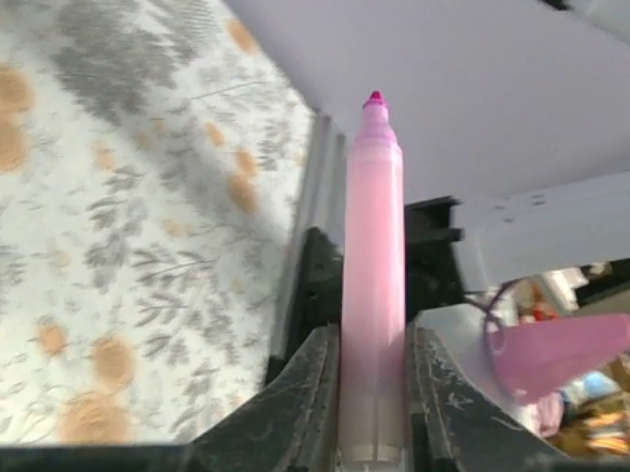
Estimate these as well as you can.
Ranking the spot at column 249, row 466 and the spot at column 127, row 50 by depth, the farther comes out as the spot at column 127, row 50.
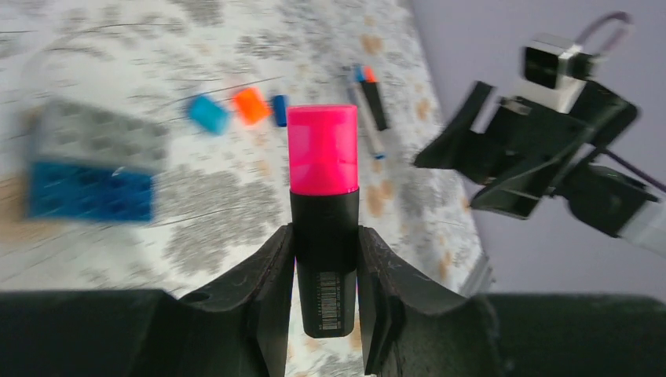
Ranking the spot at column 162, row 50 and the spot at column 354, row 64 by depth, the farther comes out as the spot at column 354, row 64.
